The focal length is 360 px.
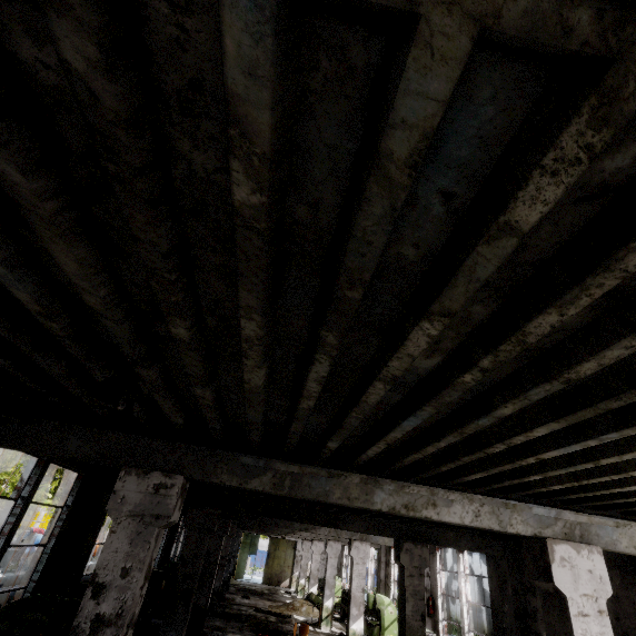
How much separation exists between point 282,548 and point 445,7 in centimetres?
4179

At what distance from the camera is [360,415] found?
3.50m

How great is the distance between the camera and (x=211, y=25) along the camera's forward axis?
112 cm

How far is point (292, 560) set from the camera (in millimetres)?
34718

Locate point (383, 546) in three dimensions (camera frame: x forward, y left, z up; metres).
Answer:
(20.45, -3.72, -13.15)

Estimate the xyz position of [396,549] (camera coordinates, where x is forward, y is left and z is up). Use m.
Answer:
(10.25, -2.25, -6.69)

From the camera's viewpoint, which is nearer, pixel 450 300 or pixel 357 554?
pixel 450 300

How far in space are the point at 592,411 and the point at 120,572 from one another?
17.0 feet

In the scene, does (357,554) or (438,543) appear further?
(357,554)

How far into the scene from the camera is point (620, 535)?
534 cm

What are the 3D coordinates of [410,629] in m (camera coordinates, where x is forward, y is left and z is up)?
(9.08, -2.37, -7.97)

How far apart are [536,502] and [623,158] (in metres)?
6.38

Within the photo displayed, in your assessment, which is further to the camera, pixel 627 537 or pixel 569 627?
pixel 627 537

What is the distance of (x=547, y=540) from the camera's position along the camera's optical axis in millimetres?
5089

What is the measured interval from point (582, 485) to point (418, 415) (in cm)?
353

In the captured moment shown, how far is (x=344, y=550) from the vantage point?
2943cm

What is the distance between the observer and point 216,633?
46.7 feet

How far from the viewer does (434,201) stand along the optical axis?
156cm

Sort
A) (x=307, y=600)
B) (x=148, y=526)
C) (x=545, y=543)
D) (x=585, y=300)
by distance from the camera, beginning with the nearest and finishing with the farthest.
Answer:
(x=585, y=300) → (x=148, y=526) → (x=545, y=543) → (x=307, y=600)

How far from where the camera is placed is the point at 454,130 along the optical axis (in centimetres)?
130

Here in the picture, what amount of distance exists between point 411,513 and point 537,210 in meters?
4.98

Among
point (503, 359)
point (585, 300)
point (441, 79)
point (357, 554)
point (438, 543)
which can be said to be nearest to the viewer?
point (441, 79)

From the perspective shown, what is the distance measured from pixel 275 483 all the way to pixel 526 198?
483cm
